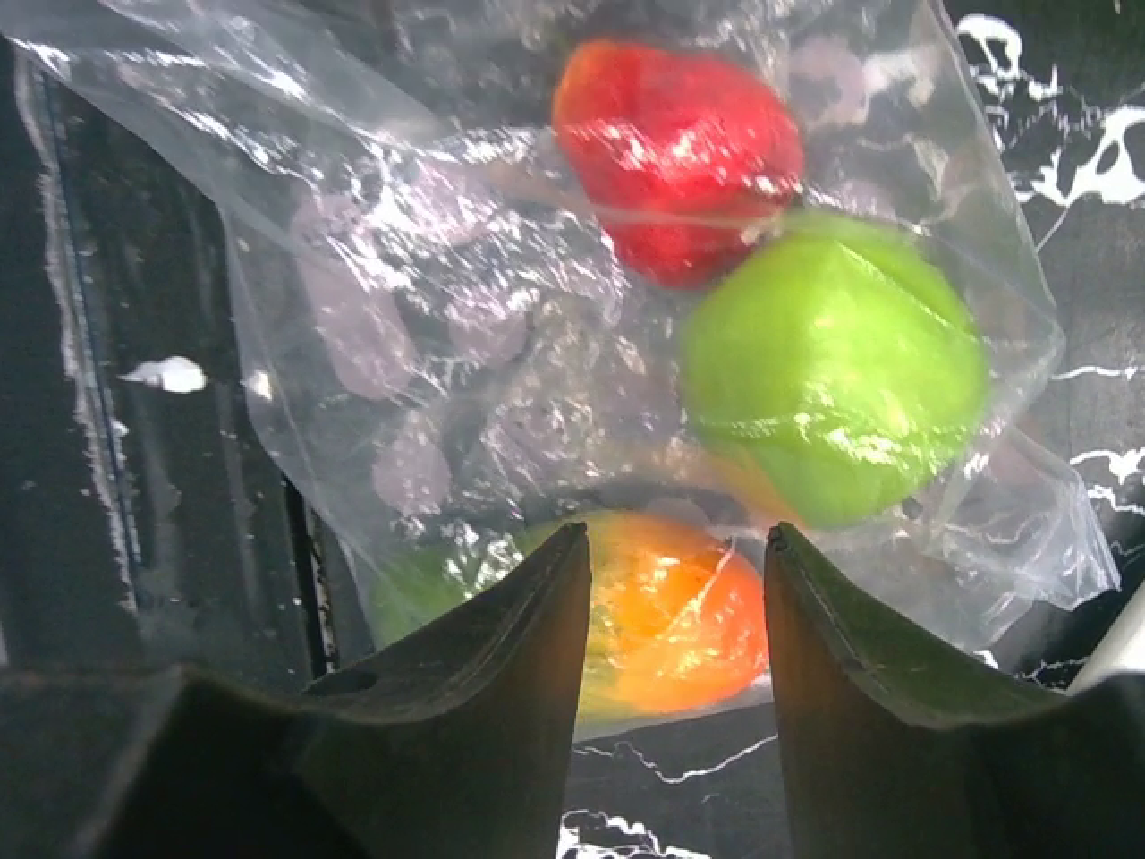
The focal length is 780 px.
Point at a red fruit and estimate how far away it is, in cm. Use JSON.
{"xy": [675, 129], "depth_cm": 18.7}
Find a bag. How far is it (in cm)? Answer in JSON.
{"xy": [643, 303], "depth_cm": 24.7}
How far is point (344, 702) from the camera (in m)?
0.067
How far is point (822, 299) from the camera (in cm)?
17.4
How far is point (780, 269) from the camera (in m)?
0.182
